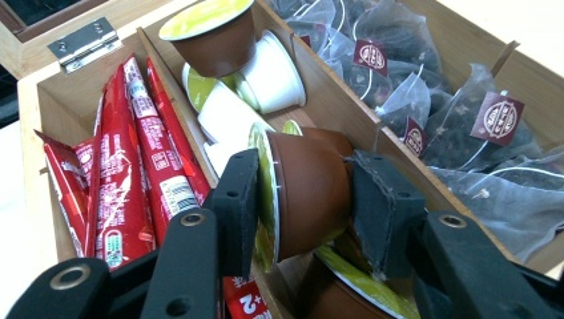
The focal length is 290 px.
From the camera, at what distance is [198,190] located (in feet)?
0.404

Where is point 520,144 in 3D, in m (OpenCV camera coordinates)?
(0.108, -0.007, 0.130)

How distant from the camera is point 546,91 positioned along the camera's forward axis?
0.389ft

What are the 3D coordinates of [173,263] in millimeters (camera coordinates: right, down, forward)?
(-21, 20, 56)

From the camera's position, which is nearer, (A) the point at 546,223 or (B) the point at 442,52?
(A) the point at 546,223

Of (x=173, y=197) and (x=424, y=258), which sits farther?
(x=173, y=197)

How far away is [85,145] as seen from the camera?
145 millimetres

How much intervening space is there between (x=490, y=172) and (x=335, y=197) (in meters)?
0.085

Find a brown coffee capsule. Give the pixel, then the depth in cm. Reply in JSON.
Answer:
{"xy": [313, 200], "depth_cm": 8.8}

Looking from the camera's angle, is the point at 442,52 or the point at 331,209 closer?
the point at 331,209

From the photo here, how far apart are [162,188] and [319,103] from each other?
3.60 inches

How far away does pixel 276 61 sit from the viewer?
0.167 m

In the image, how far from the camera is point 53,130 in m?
0.158

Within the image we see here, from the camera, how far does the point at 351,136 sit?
0.139m

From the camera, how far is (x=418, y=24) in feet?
0.489

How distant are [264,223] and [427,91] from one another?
102mm

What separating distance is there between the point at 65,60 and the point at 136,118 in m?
0.077

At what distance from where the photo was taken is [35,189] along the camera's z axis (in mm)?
132
